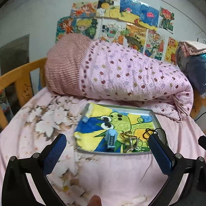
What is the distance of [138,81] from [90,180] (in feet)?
1.45

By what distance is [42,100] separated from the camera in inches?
18.68

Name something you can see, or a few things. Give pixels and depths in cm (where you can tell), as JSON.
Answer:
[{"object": "black bead chain", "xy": [151, 131]}, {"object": "light blue hair clip", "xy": [111, 139], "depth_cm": 29.5}, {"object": "wooden bed rail", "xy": [11, 79]}, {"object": "shallow grey tray", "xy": [154, 114], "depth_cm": 45.4}, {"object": "rolled pink dotted quilt", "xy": [129, 76], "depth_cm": 44.0}]

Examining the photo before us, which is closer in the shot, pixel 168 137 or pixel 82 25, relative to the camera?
pixel 168 137

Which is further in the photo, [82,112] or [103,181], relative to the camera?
[82,112]

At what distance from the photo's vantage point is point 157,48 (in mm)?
951

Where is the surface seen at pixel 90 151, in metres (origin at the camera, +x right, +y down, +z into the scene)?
(-0.040, 0.151, 0.274)

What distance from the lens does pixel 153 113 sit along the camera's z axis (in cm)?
46.3

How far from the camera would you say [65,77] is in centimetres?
46.2

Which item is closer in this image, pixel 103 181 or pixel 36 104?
pixel 103 181

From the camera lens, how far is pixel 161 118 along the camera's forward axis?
483mm

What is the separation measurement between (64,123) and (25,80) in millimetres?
343

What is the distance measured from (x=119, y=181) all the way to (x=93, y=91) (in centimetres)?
40.7

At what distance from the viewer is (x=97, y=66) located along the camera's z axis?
466 millimetres

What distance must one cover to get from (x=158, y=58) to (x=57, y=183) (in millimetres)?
1429

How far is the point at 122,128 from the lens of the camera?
40.4 cm

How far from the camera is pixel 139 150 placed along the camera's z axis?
31.3cm

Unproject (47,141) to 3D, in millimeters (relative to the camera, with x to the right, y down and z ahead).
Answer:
(-204, 137, 294)
